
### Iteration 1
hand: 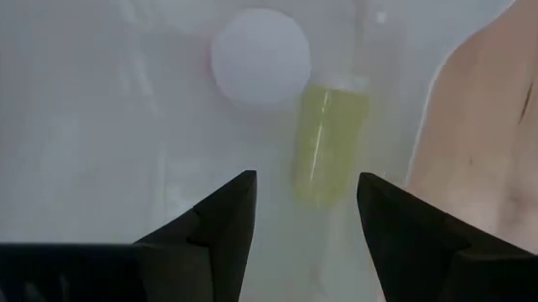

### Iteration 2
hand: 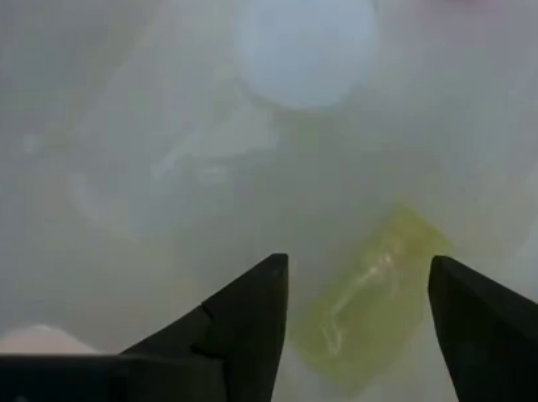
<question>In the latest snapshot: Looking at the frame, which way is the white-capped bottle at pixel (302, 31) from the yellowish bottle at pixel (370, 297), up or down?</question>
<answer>up</answer>
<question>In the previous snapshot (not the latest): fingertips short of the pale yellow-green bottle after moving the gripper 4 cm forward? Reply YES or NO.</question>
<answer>YES</answer>
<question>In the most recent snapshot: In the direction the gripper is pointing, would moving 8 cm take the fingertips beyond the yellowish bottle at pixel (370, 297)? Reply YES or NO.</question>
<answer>YES</answer>
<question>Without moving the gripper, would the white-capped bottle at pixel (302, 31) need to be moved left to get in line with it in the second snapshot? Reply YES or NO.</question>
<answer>NO</answer>
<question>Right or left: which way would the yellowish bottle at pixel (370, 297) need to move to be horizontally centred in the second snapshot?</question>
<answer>left</answer>
